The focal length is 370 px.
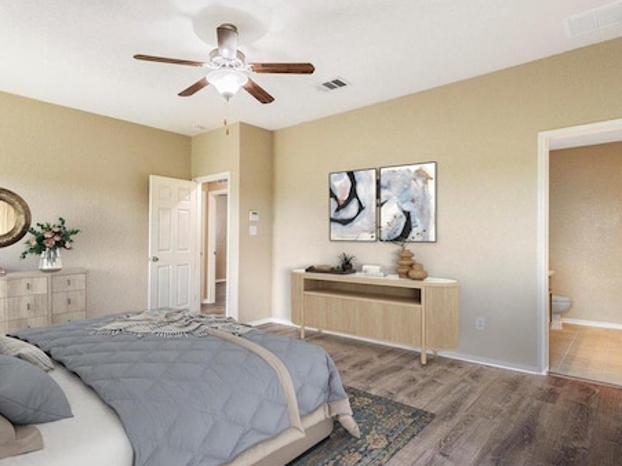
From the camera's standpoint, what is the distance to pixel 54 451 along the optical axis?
1147mm

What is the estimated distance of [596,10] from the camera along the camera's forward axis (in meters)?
2.72

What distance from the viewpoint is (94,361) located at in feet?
5.75

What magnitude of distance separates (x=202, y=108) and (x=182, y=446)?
398cm

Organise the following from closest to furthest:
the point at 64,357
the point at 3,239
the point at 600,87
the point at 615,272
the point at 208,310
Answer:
1. the point at 64,357
2. the point at 600,87
3. the point at 3,239
4. the point at 615,272
5. the point at 208,310

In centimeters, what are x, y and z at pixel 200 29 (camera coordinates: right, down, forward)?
(-81, -147, 268)

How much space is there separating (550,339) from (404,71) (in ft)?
11.6

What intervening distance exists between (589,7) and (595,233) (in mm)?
3599

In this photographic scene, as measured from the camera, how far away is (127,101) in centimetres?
419

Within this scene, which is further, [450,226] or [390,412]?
[450,226]

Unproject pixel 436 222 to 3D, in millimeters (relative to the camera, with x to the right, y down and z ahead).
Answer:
(1320, -101, 4019)

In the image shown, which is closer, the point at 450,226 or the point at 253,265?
the point at 450,226

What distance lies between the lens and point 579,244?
5.38 meters

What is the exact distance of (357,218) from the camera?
4592 millimetres

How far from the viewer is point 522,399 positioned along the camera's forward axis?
2.84 metres

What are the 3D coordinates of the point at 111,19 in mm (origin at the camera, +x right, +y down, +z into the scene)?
(-1431, -1510, 2605)

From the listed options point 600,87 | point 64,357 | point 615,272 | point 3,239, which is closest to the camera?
point 64,357

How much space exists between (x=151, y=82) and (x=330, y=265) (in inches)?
115

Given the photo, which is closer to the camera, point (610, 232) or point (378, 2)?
point (378, 2)

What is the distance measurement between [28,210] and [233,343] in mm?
3426

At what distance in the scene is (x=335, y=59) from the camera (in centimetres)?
335

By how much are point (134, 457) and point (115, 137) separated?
4503 mm

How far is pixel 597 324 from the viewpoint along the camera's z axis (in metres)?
5.21
